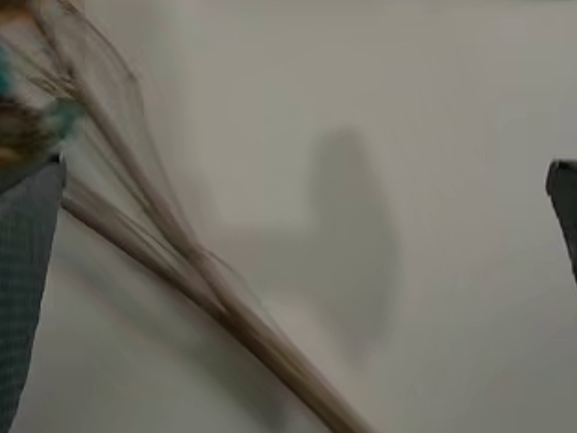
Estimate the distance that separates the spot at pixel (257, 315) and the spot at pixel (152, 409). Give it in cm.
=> 3.1 centimeters.
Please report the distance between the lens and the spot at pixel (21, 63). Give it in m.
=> 0.188 meters.
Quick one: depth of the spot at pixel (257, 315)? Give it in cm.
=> 17.2 centimeters.
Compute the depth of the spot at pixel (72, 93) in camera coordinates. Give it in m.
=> 0.187 meters.
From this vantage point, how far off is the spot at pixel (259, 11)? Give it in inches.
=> 8.2 inches.
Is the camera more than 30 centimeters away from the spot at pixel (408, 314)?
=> No.
